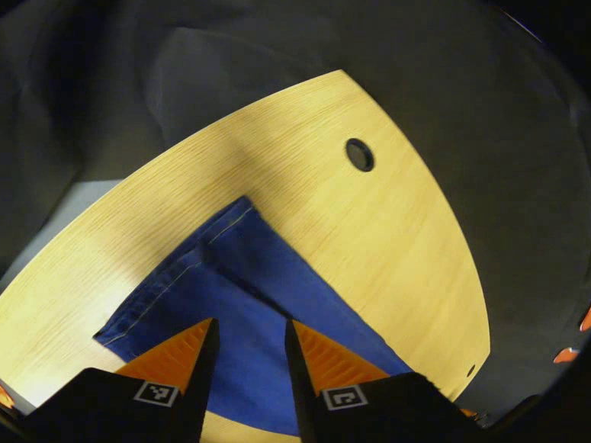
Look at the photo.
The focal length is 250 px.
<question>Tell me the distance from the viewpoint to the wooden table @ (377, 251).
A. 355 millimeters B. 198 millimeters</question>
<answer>A.</answer>
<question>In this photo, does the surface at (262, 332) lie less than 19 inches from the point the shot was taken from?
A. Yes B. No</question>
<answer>A.</answer>
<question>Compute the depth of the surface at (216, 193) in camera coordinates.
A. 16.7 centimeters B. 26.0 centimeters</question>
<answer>B.</answer>
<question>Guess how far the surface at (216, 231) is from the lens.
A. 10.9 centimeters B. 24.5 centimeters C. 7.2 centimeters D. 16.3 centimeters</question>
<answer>B.</answer>
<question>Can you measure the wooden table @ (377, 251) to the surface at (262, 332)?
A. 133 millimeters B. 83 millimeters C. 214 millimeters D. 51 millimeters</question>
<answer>C.</answer>
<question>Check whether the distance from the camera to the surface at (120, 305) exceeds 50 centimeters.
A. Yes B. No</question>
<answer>B.</answer>
